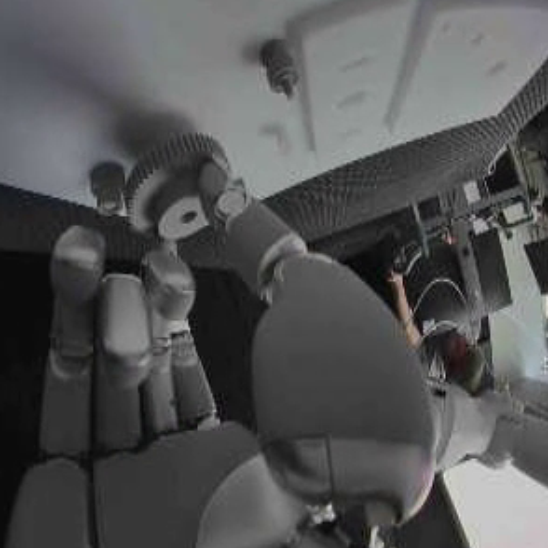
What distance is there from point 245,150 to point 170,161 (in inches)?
2.93

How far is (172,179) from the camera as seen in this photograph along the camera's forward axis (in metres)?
0.111

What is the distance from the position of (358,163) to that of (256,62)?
0.189 meters

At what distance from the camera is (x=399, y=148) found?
244mm

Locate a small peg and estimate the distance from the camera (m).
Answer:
(278,64), 0.092 m

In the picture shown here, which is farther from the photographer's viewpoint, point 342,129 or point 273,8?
point 342,129

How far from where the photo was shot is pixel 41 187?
10.5 cm

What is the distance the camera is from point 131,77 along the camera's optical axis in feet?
0.260

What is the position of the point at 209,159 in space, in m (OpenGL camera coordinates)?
(-0.030, 0.045, -0.114)

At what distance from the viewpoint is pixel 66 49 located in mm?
53

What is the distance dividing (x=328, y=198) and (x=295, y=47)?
0.877ft

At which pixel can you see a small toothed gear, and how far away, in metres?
(178,187), 0.112 metres

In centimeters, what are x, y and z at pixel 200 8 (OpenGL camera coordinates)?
(-2.1, 7.4, -6.6)

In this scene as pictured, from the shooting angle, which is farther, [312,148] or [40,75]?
[312,148]

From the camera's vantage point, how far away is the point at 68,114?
0.077 metres

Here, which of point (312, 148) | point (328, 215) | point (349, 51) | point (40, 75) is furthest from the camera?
point (328, 215)

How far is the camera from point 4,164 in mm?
74

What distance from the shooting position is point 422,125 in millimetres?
197

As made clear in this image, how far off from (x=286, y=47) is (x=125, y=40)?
65 mm
